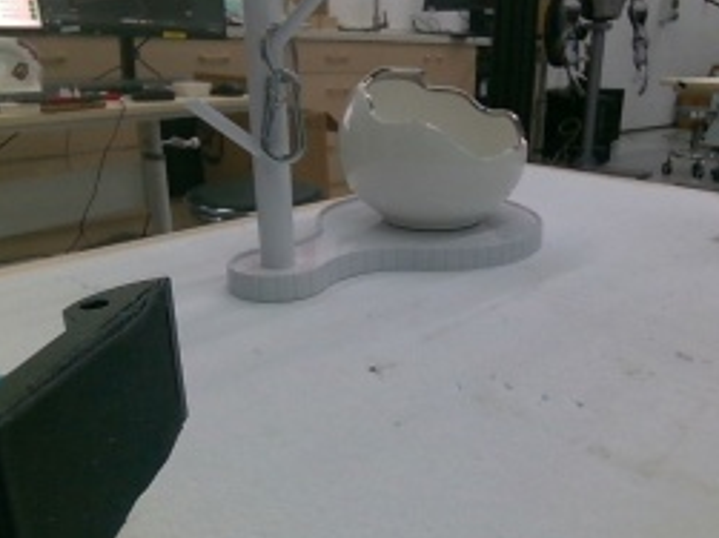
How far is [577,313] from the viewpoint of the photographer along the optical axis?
1.099 feet

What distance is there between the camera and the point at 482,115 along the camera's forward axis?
1.590 ft

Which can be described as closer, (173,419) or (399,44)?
(173,419)

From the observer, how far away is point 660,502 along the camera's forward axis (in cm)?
19.1

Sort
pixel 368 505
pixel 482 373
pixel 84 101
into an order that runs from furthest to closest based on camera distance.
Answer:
1. pixel 84 101
2. pixel 482 373
3. pixel 368 505

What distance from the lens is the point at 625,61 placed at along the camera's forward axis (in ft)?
13.043

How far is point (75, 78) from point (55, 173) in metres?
0.415

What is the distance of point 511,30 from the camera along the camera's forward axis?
2801 millimetres

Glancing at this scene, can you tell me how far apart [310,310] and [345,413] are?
104 millimetres

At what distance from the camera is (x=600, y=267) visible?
40.6cm

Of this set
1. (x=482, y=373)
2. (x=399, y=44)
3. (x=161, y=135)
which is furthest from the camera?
(x=399, y=44)

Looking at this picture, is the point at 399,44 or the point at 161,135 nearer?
the point at 161,135

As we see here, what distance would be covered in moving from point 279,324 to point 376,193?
0.134 m

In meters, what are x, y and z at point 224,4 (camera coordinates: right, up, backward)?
(-0.413, 0.825, -1.979)

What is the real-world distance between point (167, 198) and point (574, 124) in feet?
8.947

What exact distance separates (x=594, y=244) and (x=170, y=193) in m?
1.883

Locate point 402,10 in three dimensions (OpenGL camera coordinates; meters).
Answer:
(0.233, 1.366, -3.268)

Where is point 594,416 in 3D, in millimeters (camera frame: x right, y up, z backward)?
(94, -59, -239)

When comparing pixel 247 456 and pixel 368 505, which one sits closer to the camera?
pixel 368 505

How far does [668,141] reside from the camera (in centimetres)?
415.1

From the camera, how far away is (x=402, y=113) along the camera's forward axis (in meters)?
0.467

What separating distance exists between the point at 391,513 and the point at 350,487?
18 mm

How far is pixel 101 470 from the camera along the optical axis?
0.069 meters
